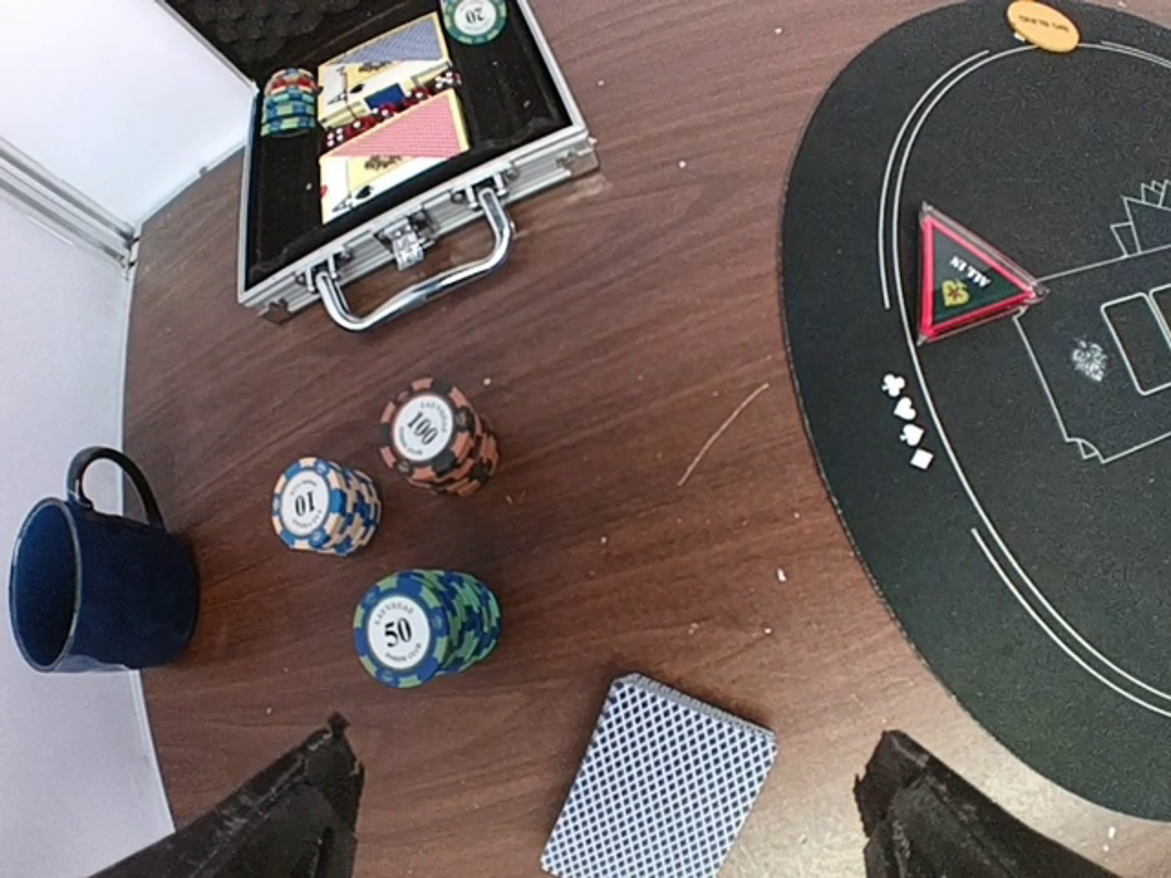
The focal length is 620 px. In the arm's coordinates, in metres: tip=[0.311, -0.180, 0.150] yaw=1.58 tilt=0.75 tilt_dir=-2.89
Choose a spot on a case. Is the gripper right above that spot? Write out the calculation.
Case: at (531, 145)
Where the gripper would land: (683, 702)
Offset right in the picture: about -0.058 m
Offset up in the picture: about 0.243 m
Picture right, in the arm's axes = (cos(yaw), sin(yaw)) = (cos(1.58), sin(1.58)) = (-0.009, 1.000)
Picture up, in the arm's axes = (-sin(yaw), cos(yaw)) = (-1.000, -0.009)
Move = offset right * picture right + offset up * picture up = -0.058 * (-0.009, 1.000) + 0.243 * (-1.000, -0.009) = (-0.242, -0.060) m
Goal = tip + move = (0.311, -0.180) + (-0.242, -0.060) = (0.069, -0.240) m
Distance to move = sqrt((-0.242)^2 + (-0.060)^2) = 0.249 m
Lined up (within 0.02 m)? 0.249 >= 0.02, so no
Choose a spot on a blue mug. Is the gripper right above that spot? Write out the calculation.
Blue mug: at (103, 586)
Where the gripper would land: (683, 702)
Offset right in the picture: about -0.260 m
Offset up in the picture: about 0.029 m
Picture right, in the arm's axes = (cos(yaw), sin(yaw)) = (cos(1.58), sin(1.58)) = (-0.009, 1.000)
Picture up, in the arm's axes = (-sin(yaw), cos(yaw)) = (-1.000, -0.009)
Move = offset right * picture right + offset up * picture up = -0.260 * (-0.009, 1.000) + 0.029 * (-1.000, -0.009) = (-0.027, -0.260) m
Goal = tip + move = (0.311, -0.180) + (-0.027, -0.260) = (0.284, -0.440) m
Distance to move = sqrt((-0.027)^2 + (-0.260)^2) = 0.261 m
Lined up (within 0.02 m)? 0.261 >= 0.02, so no
